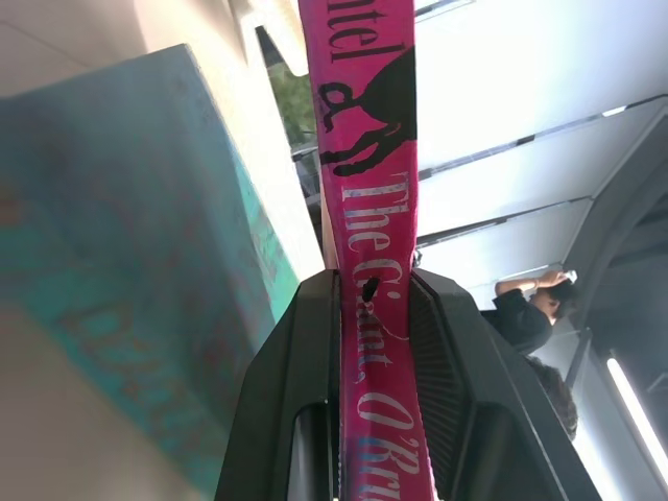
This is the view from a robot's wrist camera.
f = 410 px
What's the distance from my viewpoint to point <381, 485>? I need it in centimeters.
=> 9.8
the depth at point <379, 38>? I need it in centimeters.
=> 7.4
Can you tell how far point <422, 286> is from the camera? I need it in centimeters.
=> 8.4
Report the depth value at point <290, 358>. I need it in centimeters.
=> 6.7
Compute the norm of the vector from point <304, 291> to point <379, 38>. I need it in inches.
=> 1.9
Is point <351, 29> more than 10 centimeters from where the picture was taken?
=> No
